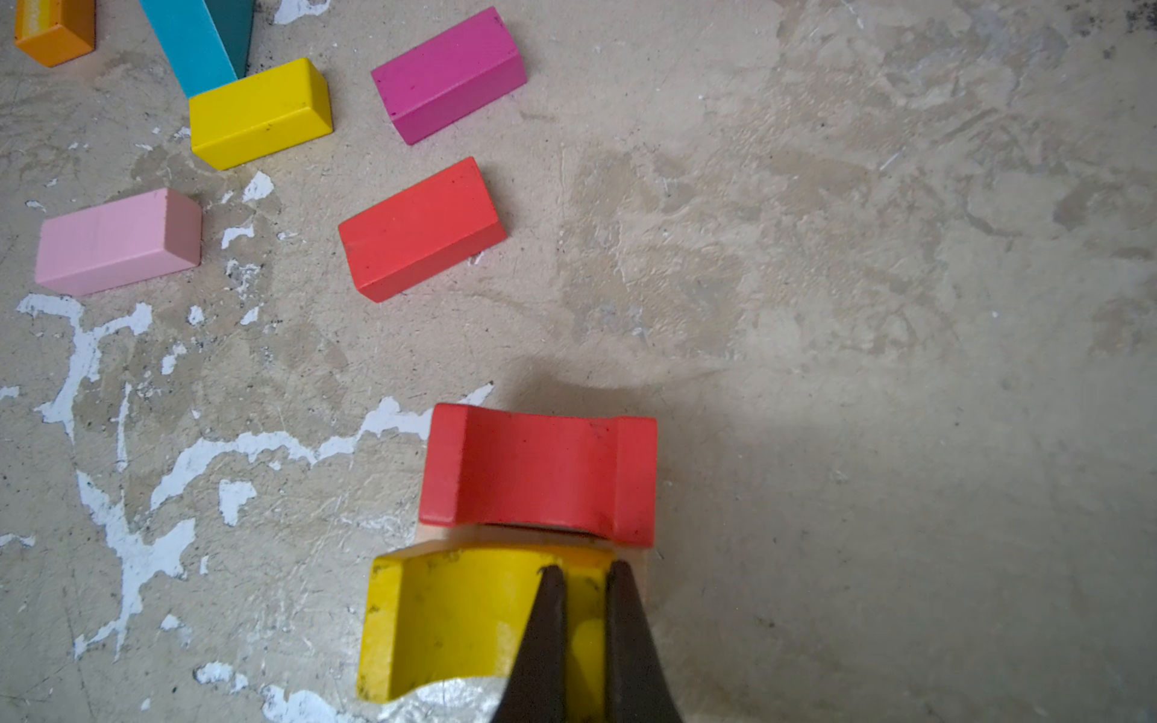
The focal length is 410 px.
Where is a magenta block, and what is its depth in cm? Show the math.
Pixel: (446, 75)
Endpoints: (386, 110), (514, 41)
Span in the image = sqrt((514 - 386)^2 + (110 - 41)^2) = 145 px
Physical span: about 6.0 cm
Distance from the camera = focal length * physical span / span in the image = 410 * 6.0 / 145 = 17.0 cm
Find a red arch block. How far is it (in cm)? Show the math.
Pixel: (538, 470)
Endpoints: (425, 467), (654, 483)
Span in the image = sqrt((654 - 425)^2 + (483 - 467)^2) = 230 px
Physical span: about 6.1 cm
Distance from the camera = focal length * physical span / span in the image = 410 * 6.1 / 230 = 10.9 cm
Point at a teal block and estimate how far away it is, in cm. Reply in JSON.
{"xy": [201, 44], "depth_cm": 19.1}
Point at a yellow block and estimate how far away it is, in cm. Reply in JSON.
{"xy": [261, 112], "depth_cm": 17.9}
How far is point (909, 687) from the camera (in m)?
0.123
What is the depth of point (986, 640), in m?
0.123
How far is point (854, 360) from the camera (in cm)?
14.4
